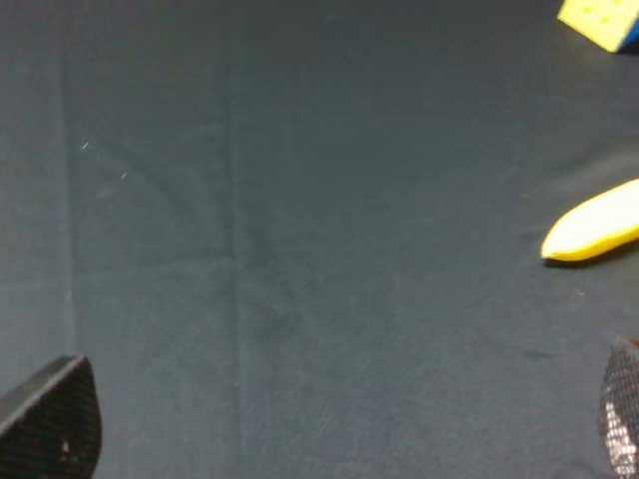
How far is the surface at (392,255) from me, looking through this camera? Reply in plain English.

It's about 40.1 centimeters away.

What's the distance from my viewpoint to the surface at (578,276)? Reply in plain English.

39.4 centimeters, roughly.

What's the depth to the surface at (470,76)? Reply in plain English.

Roughly 48.2 centimeters from the viewpoint.

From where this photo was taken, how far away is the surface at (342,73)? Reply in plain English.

Maybe 48.2 centimeters.

